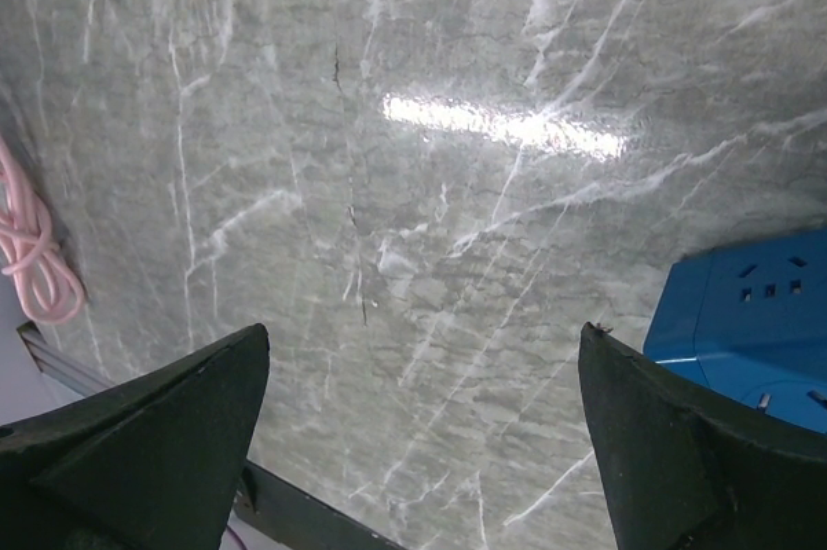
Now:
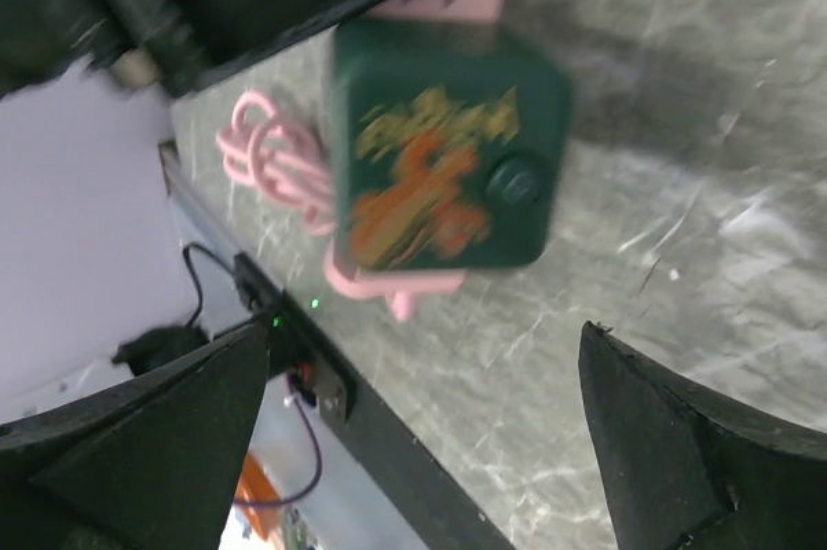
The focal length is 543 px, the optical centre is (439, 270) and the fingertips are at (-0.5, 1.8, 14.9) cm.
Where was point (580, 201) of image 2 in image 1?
[311, 276]
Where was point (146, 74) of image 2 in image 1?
out of view
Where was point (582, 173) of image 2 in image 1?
[303, 259]
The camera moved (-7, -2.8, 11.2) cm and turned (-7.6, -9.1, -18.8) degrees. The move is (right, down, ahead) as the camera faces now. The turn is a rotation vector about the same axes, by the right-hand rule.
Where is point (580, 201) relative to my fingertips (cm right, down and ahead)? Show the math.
In image 1: (311, 276)
Lens distortion: small
Corrected for the turn = (311, 276) rotated by (7.6, 9.1, 18.8) degrees = (414, 178)
Disparity in x = 414 - 580 = -166 px
Pixels from centre = 414 - 439 = -25 px
Depth = (focal length · move right - pixels from centre · move ahead) / disparity = (543 · (-7) - (-25) · 11.2) / (-166) = (-3801 - (-280)) / (-166) = -3521 / (-166) = 21.2 cm
Right of the camera = (x - centre x) · depth / focal length = (580 - 439) · 21.2 / 543 = 5.5 cm
Down from the camera = (y - centre y) · depth / focal length = (201 - 270) · 21.2 / 543 = -2.7 cm
Offset = (right, down, depth) - fingertips = (5.5, -2.7, 21.2) - (-0.5, 1.8, 14.9) = (6.0, -4.5, 6.3) cm
If I closed now, would that point be between the fingertips? no
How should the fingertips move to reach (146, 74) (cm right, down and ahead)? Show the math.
In image 1: out of view, so can't triangulate
Estimated depth ≈ 13.7 cm
Right of the camera = (x - centre x) · depth / focal length = (146 - 439) · 13.7 / 543 = -7.4 cm
Down from the camera = (y - centre y) · depth / focal length = (74 - 270) · 13.7 / 543 = -4.9 cm
Offset = (right, down, depth) - fingertips = (-7.4, -4.9, 13.7) - (-0.5, 1.8, 14.9) = (-6.9, -6.7, -1.2) cm
If I closed now, would that point be between the fingertips? no
